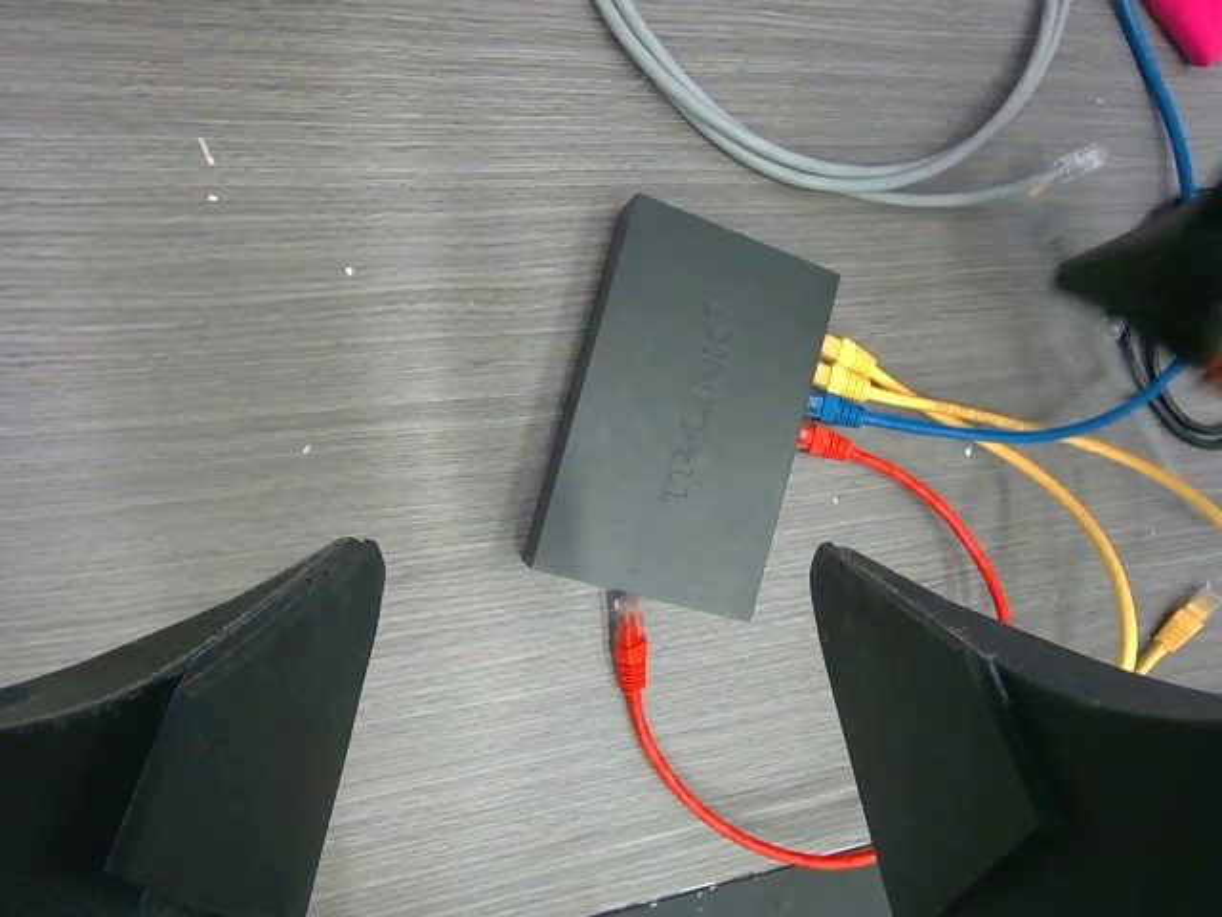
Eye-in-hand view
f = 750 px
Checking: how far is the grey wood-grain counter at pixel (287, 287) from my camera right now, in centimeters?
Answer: Roughly 29.1cm.
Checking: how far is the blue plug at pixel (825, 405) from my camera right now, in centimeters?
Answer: Roughly 33.7cm.
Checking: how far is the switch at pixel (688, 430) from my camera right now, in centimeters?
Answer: Roughly 31.1cm.
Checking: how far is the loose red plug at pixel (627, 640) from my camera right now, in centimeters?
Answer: Roughly 31.9cm.
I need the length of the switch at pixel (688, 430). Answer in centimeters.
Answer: Roughly 15.6cm.
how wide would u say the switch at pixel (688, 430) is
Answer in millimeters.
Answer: Roughly 100mm.
